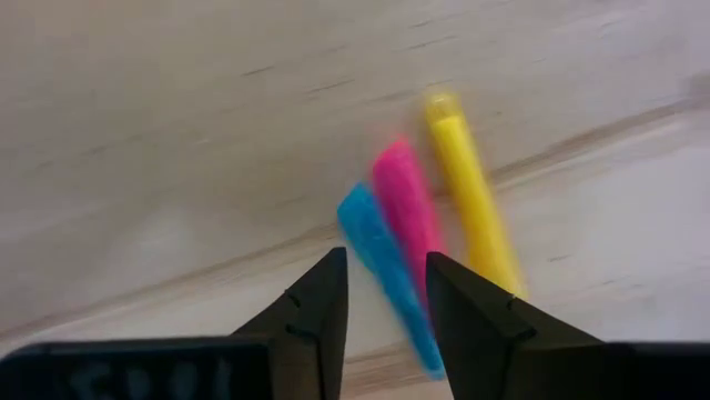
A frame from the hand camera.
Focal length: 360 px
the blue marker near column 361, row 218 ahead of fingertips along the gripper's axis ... 1.3 cm.
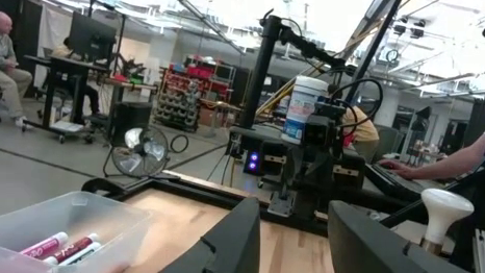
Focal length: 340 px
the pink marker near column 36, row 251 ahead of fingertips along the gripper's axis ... 18.7 cm.
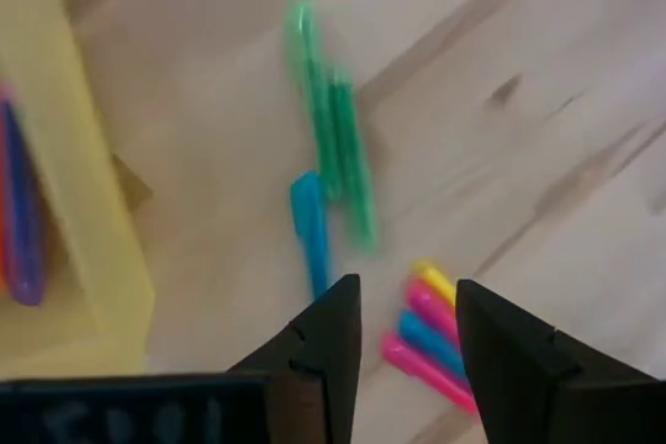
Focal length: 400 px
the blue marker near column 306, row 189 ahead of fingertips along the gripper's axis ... 8.7 cm.
